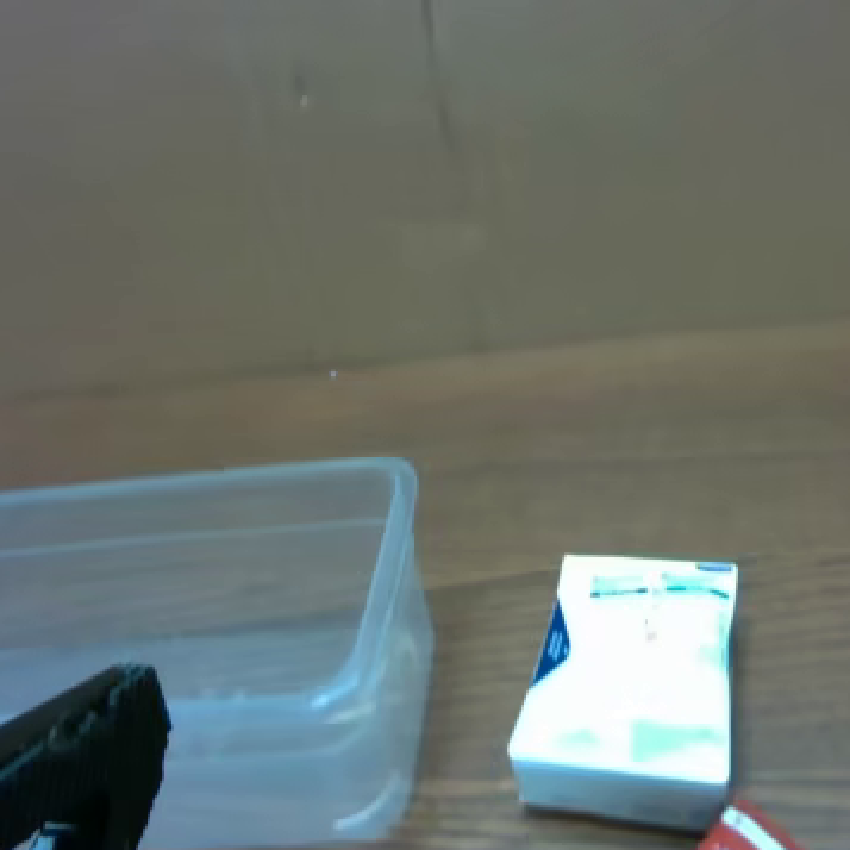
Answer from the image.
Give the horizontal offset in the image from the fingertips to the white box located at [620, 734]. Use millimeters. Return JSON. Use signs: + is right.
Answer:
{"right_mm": 35}
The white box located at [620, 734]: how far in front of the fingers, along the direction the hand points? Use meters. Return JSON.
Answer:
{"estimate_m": 0.14}
